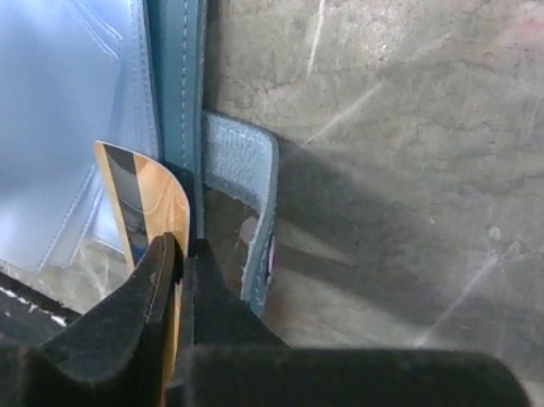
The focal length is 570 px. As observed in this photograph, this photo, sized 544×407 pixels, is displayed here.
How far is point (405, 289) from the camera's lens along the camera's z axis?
133 millimetres

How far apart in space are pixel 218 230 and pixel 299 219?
0.091ft

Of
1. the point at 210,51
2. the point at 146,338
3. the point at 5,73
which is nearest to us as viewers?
the point at 146,338

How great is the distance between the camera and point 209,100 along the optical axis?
134 millimetres

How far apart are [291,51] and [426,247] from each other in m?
0.05

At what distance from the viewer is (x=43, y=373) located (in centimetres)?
3.5

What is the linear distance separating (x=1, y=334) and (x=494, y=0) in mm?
298

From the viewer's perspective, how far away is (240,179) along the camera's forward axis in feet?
0.45

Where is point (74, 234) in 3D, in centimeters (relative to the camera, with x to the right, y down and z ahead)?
(-6.2, 1.0, 17.3)

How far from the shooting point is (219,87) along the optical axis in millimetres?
130

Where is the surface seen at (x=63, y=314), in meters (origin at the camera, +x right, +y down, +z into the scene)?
(-0.092, 0.049, 0.245)

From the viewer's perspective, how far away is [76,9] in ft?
0.41

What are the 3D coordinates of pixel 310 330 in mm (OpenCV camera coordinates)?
(10, 34, 158)

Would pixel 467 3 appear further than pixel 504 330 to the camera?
No

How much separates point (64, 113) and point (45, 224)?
0.04 m

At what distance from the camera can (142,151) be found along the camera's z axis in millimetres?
139

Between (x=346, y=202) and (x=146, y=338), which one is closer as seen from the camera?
(x=146, y=338)

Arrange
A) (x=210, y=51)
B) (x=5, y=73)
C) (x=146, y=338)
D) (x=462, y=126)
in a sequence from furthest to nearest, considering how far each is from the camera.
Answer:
1. (x=5, y=73)
2. (x=210, y=51)
3. (x=462, y=126)
4. (x=146, y=338)

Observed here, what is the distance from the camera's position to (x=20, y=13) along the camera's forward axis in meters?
0.13

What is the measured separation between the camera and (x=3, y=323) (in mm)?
293

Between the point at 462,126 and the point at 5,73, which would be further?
the point at 5,73

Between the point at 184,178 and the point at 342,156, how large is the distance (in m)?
0.04

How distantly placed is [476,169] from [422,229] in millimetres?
19
